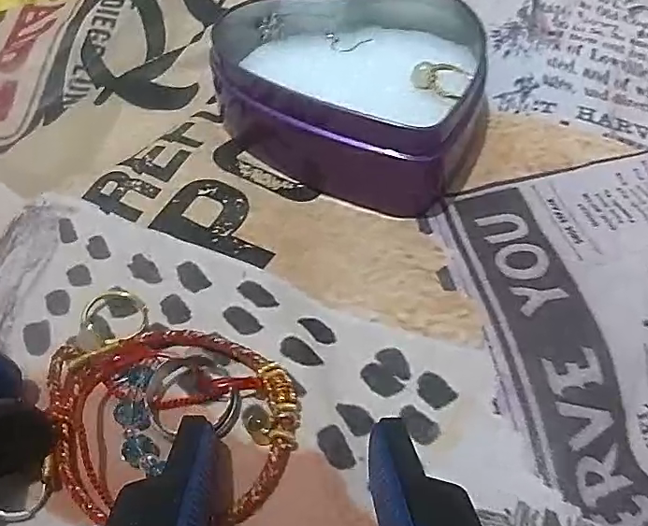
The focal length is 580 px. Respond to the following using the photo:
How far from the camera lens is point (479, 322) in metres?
0.149

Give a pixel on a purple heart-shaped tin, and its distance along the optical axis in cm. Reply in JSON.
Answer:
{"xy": [351, 135], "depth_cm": 16.7}

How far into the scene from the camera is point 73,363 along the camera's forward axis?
139 millimetres

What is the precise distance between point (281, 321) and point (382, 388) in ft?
0.104

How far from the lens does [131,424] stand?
126mm

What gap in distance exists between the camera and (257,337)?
0.479 ft

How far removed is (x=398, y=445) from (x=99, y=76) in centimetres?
24.4

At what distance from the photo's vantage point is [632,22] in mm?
237

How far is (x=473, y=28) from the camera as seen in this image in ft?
0.655

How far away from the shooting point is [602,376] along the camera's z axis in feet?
0.441

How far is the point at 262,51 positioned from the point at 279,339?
114mm

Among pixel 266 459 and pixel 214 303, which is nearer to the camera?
pixel 266 459

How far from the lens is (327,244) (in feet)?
0.571

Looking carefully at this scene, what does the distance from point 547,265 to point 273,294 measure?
3.14 inches

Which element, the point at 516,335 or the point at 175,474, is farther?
the point at 516,335

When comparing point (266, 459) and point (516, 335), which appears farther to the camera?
point (516, 335)

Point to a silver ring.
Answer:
(9,502)

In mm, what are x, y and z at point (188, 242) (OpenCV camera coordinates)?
(-40, -6, 170)

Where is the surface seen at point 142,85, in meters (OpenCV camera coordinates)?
(-0.079, -0.080, 0.239)

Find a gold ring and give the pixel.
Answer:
(439,77)
